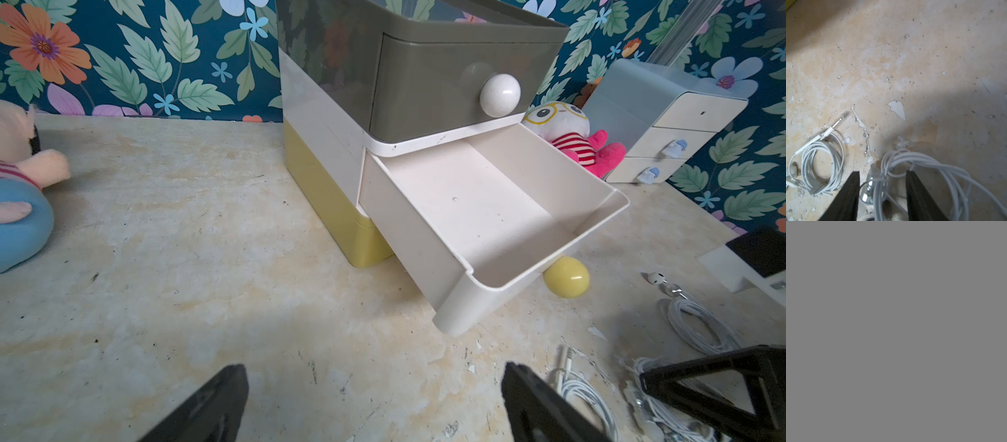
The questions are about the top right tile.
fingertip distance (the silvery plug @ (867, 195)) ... 2.9 cm.
